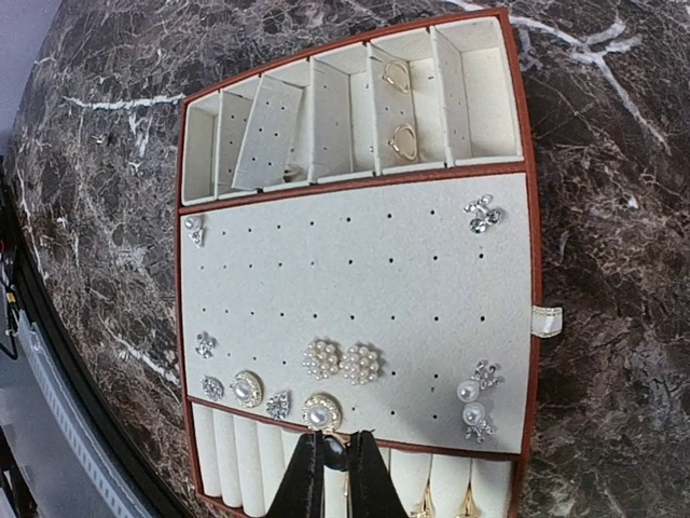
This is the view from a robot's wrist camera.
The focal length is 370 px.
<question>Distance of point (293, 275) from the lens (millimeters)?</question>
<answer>Roughly 135 mm.</answer>
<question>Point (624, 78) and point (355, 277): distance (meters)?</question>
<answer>I'd say 0.130 m.</answer>
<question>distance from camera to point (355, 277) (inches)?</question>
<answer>About 4.8 in from the camera.</answer>
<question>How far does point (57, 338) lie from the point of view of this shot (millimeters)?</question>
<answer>The camera is 293 mm from point (57, 338).</answer>
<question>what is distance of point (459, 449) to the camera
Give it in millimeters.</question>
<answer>It's about 105 mm away.</answer>
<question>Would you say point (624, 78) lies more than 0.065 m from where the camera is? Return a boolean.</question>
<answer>True</answer>
